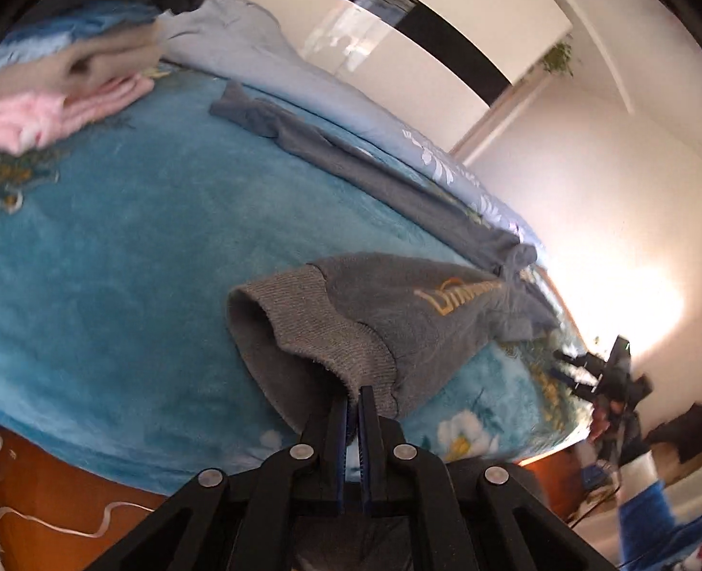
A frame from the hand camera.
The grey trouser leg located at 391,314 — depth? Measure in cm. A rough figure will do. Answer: 17cm
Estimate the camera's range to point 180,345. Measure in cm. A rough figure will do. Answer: 12cm
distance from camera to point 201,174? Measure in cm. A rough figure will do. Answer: 22cm
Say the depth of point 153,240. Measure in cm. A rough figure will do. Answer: 15cm
